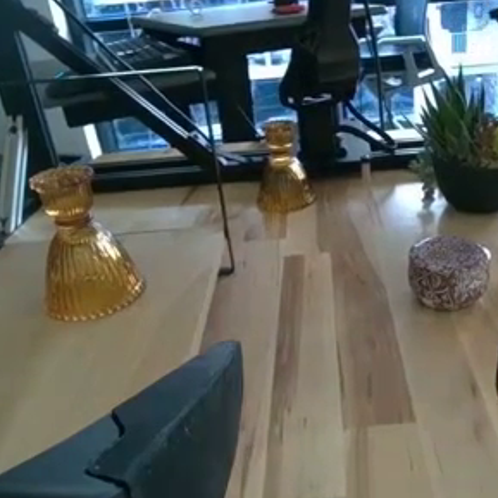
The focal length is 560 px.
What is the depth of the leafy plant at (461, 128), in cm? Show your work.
Physical size ≈ 9.2 cm
Edges: (445, 80), (474, 167)
Size in the image = √((474 - 445)² + (167 - 80)²) = 92 px
Depth = focal length × physical size / size in the image = 560 × 9.2 / 92 = 56.0 cm
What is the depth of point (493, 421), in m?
0.328
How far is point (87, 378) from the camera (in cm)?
31.8
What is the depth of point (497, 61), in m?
3.357
